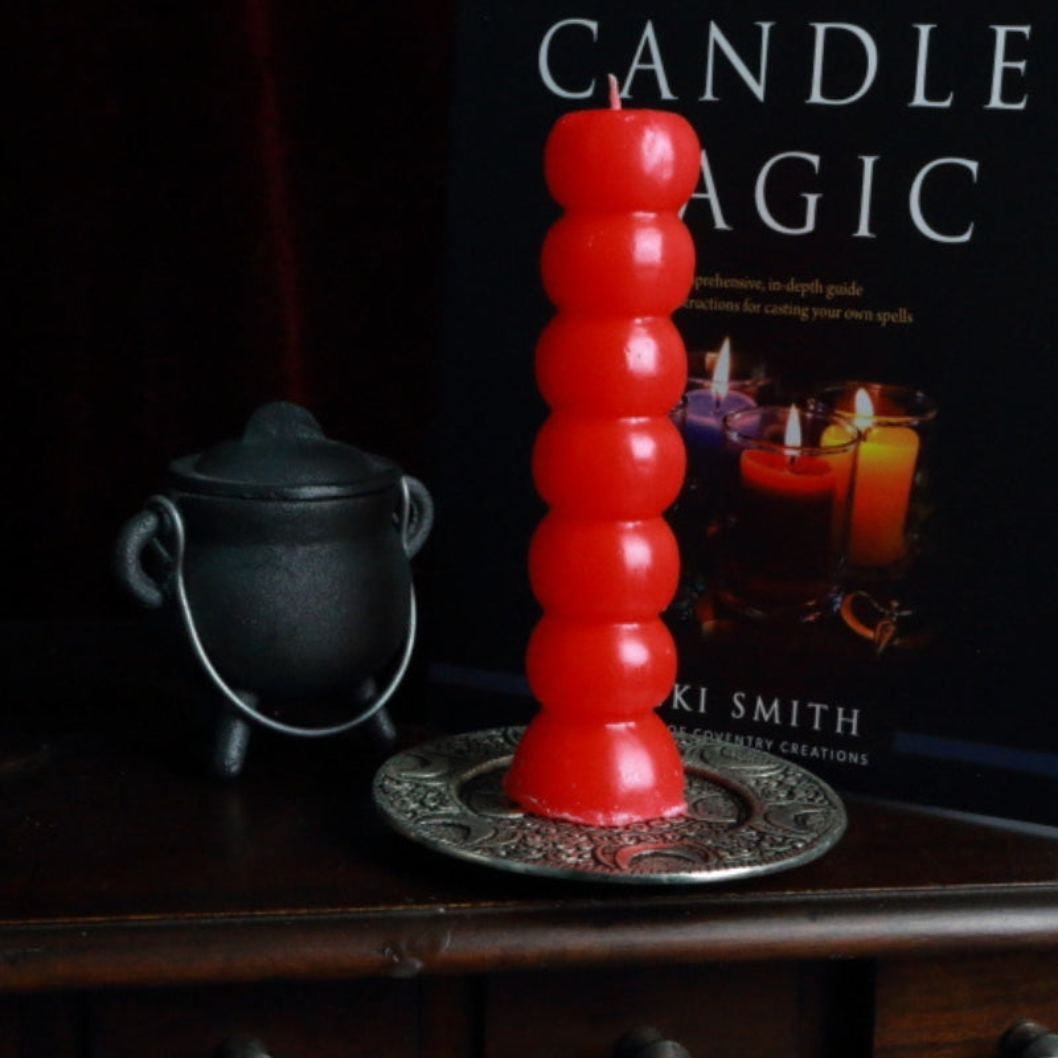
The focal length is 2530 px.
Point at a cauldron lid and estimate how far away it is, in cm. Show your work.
Position in the image: (283, 462)
Opposite edges: (172, 462), (397, 467)
Apparent size = sqrt((397 - 172)^2 + (467 - 462)^2) = 225 px
Physical size ≈ 5.7 cm
Distance from the camera = focal length * physical size / apparent size = 2530 * 5.7 / 225 = 64.1 cm
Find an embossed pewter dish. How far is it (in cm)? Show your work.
Position in the image: (652, 851)
Opposite edges: (374, 799), (843, 827)
Apparent size = sqrt((843 - 374)^2 + (827 - 799)^2) = 470 px
Physical size ≈ 11.0 cm
Distance from the camera = focal length * physical size / apparent size = 2530 * 11.0 / 470 = 59.2 cm
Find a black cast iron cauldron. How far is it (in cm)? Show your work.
Position in the image: (284, 570)
Opposite edges: (255, 411), (316, 734)
Apparent size = sqrt((316 - 255)^2 + (734 - 411)^2) = 329 px
Physical size ≈ 8.2 cm
Distance from the camera = focal length * physical size / apparent size = 2530 * 8.2 / 329 = 63.1 cm
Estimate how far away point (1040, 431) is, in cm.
62.1
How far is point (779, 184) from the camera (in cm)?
64.0
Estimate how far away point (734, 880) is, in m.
0.574
